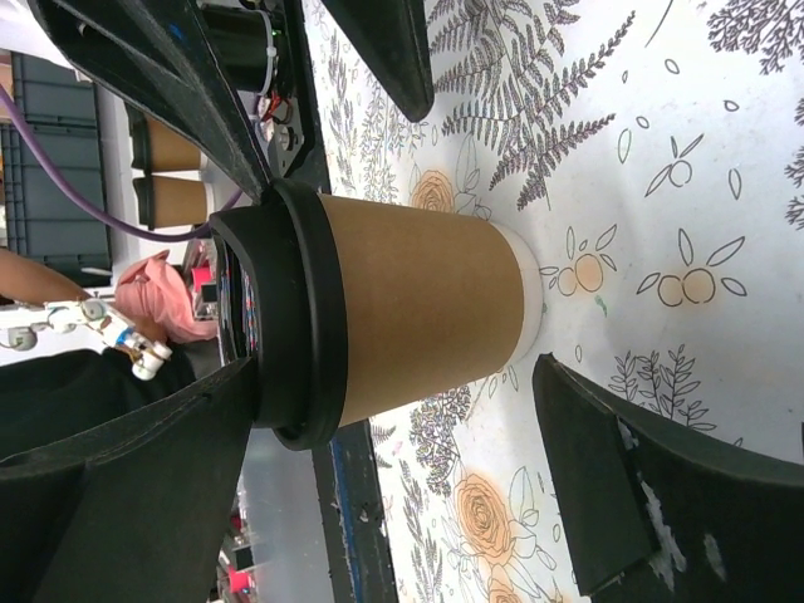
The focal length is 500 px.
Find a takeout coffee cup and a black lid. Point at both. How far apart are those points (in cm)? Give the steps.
Takeout coffee cup: pixel (390, 307), depth ≈ 14.1 cm
Black lid: pixel (143, 185), depth ≈ 73.2 cm
Gap in the image plane ≈ 42.4 cm
Depth gap = 73.2 - 14.1 = 59.1 cm
Distance = √(gap in the image plane² + depth gap²) = √(42.4² + 59.1²) = 72.7 cm
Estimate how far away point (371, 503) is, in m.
0.34
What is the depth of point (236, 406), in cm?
12.7
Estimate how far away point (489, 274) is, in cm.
16.8
